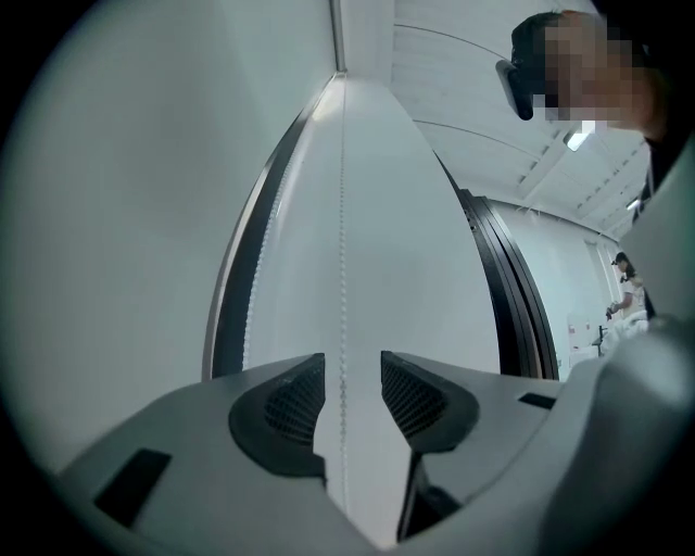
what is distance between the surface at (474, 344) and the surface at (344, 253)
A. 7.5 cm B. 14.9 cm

B

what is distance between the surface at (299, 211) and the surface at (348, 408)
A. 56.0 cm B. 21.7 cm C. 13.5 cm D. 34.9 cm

B

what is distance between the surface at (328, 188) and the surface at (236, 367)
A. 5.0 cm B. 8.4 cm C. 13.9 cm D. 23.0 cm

D

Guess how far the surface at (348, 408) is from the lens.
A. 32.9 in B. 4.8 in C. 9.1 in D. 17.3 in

B

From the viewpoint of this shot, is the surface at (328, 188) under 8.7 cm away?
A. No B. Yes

A

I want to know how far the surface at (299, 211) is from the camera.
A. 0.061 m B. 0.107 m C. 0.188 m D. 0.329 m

C

